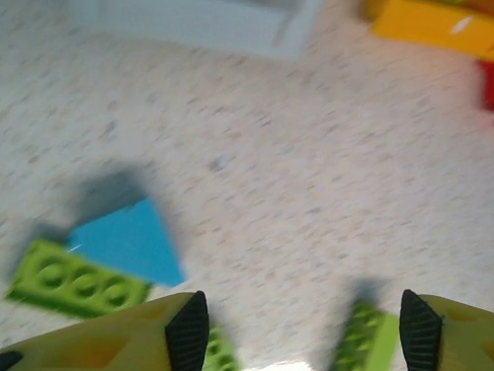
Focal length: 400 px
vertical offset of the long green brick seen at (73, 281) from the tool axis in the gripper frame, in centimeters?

Down: 6.9 cm

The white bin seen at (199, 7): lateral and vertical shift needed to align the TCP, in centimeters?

Left: 5.4 cm, up: 5.5 cm

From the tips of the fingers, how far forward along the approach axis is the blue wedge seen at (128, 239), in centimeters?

8.7 cm

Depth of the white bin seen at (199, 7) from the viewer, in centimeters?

19.8 cm

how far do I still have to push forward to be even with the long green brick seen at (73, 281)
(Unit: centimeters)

8.2 cm

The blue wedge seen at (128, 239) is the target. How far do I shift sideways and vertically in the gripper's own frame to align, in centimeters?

Left: 8.7 cm, down: 4.6 cm

